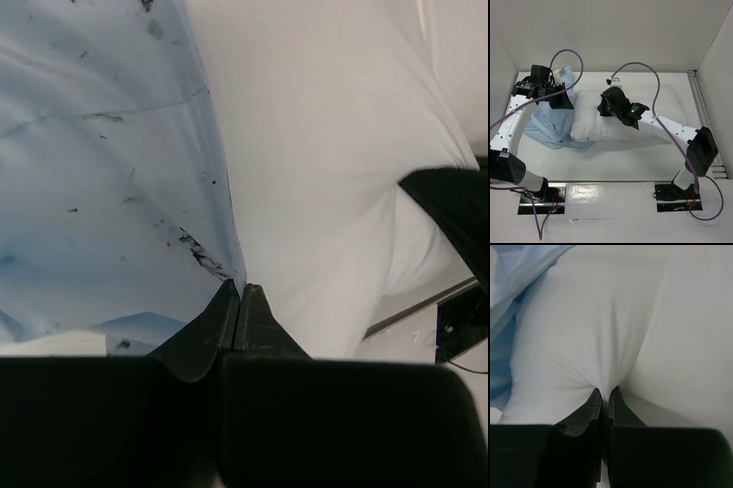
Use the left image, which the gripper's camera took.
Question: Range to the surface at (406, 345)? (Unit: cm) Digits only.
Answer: 56.6

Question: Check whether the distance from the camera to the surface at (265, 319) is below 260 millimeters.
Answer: Yes.

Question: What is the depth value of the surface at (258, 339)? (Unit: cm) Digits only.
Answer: 9.0

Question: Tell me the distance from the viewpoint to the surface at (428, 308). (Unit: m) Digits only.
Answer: 0.562

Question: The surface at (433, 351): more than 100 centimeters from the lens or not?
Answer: No.

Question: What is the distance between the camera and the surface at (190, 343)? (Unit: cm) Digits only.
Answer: 8.8

